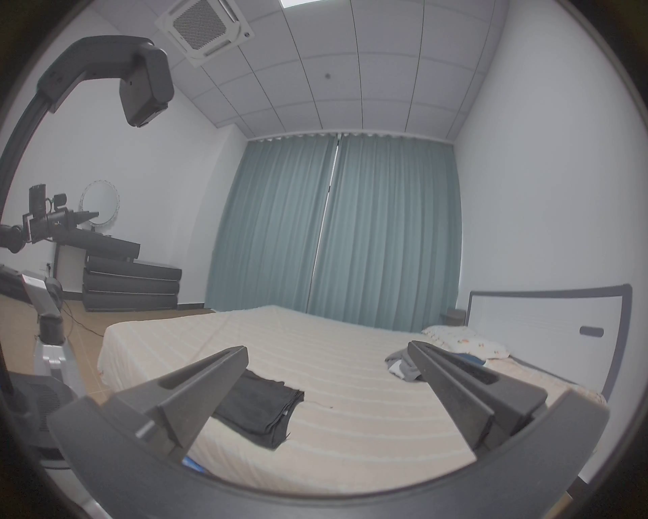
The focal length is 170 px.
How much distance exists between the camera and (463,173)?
1.686m

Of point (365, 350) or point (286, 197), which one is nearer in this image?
point (365, 350)

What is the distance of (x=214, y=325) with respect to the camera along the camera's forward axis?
808 mm

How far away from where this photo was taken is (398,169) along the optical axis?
1.992 meters

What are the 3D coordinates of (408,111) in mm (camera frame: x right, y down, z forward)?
(1062, -1846, 1637)

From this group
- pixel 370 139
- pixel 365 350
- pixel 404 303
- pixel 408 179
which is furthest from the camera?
pixel 370 139

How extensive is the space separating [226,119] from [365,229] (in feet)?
9.171

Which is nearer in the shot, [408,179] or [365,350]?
[365,350]

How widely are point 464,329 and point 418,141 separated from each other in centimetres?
240.8

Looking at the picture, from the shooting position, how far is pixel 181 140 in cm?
173.7

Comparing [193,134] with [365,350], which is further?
[193,134]

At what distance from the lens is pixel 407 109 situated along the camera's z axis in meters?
1.619

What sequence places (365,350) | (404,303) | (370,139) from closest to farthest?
(365,350) → (404,303) → (370,139)

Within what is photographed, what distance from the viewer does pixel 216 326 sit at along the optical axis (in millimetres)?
805

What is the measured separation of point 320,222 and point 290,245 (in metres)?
0.458

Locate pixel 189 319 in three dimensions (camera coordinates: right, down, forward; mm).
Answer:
(-729, 321, 776)

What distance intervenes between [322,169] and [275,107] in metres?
1.143

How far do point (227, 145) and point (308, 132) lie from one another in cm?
128.5

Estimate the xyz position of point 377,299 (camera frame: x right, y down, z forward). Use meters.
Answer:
(0.577, 0.428, 1.823)

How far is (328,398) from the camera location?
44.9 cm

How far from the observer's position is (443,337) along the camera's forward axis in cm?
108.8

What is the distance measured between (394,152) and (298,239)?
5.705 feet

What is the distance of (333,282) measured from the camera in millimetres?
1946
